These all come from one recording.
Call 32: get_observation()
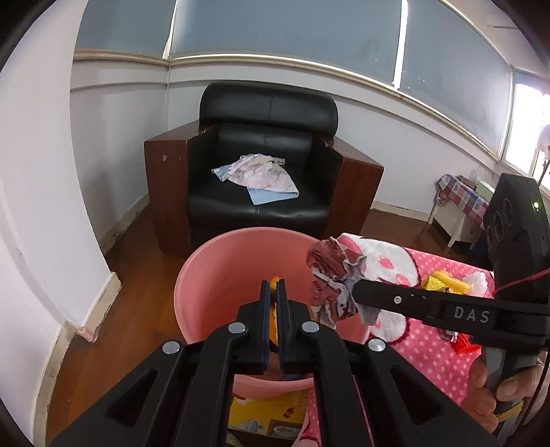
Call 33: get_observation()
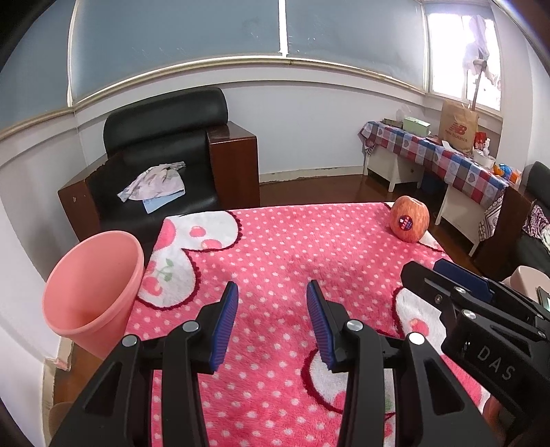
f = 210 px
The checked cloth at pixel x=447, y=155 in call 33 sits 921 mm from the camera.
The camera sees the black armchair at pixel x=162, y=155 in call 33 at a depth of 1036 mm.
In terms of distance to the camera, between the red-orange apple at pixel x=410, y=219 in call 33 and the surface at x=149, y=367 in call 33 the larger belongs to the red-orange apple at pixel x=410, y=219 in call 33.
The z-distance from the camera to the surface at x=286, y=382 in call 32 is 144 mm.
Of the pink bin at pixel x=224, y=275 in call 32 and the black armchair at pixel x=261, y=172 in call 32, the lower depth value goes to the pink bin.
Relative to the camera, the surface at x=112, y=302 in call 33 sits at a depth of 345 mm.
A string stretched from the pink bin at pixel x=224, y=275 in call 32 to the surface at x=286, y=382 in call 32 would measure 190 mm.
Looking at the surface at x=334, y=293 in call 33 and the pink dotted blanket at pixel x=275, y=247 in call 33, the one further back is the pink dotted blanket at pixel x=275, y=247 in call 33.
